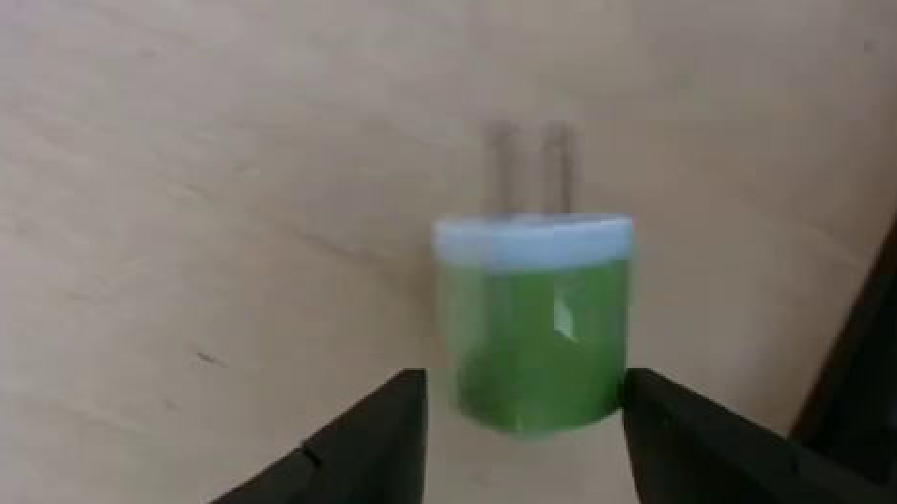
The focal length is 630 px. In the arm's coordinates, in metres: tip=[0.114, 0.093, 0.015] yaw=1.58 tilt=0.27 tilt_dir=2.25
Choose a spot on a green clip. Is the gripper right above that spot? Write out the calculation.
Green clip: at (533, 330)
Spot straight below the gripper: (524, 393)
Error right in the image ≈ 0.000 m
Error up in the image ≈ 0.012 m
Image right, in the arm's axes = (cos(yaw), sin(yaw)) = (cos(1.58), sin(1.58)) = (-0.009, 1.000)
Image up, in the arm's axes = (-sin(yaw), cos(yaw)) = (-1.000, -0.009)
Move = error right · image right + error up · image up = 0.000 · (-0.009, 1.000) + 0.012 · (-1.000, -0.009) = (-0.012, 0.000) m
Target = tip + move = (0.114, 0.093) + (-0.012, 0.000) = (0.102, 0.093) m
Distance to move = √((-0.012)² + 0.000²) = 0.012 m
Lined up (within 0.02 m)? 0.012 < 0.02, so yes
